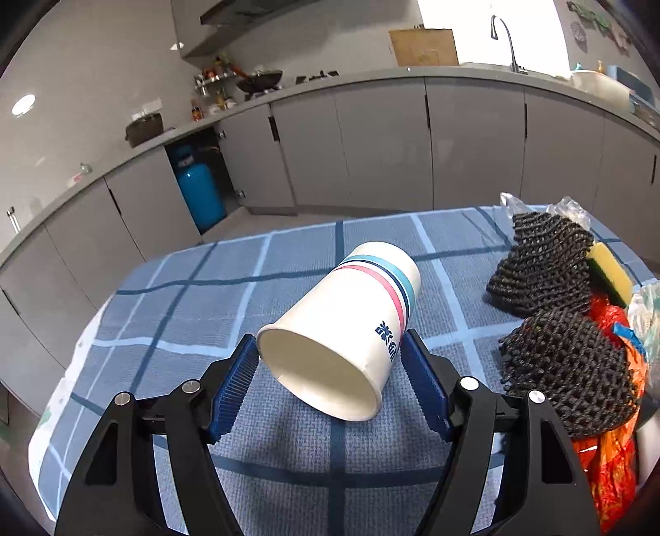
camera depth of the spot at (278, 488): 0.12m
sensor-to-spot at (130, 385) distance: 0.20m
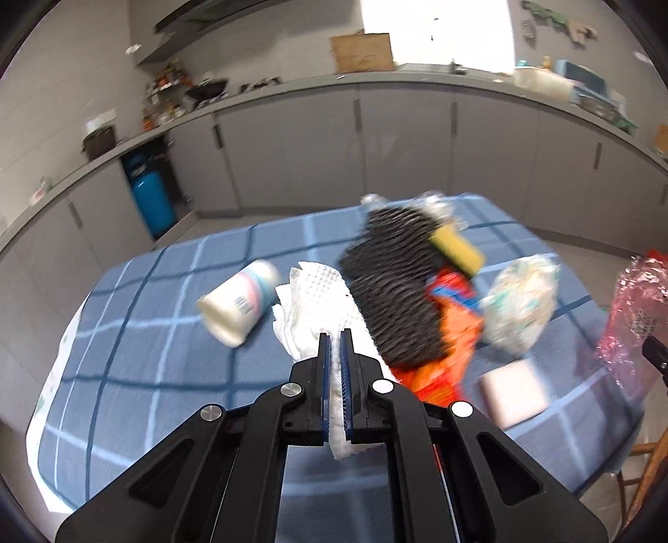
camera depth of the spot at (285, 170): 1.32m
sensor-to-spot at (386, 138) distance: 1.05m
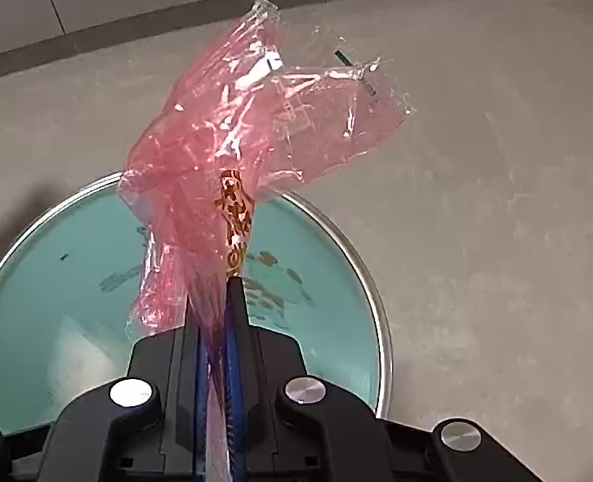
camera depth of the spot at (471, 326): 0.66m
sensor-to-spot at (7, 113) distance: 1.00m
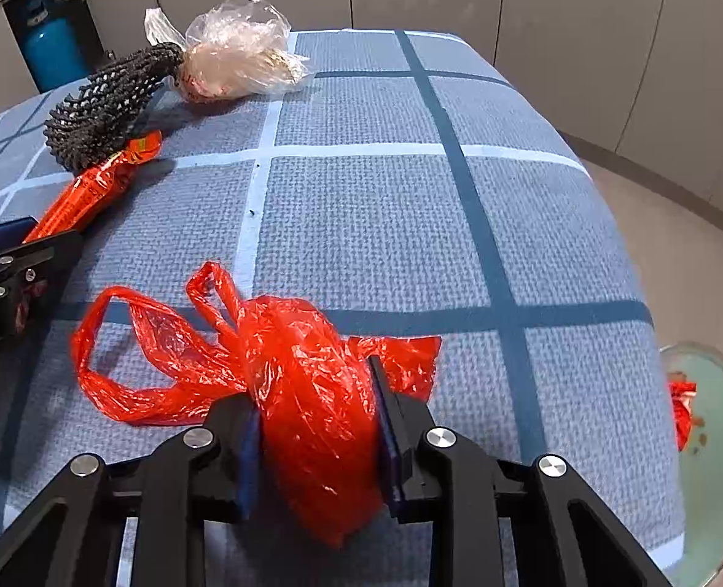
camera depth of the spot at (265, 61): 0.21m
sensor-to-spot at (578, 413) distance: 0.12m
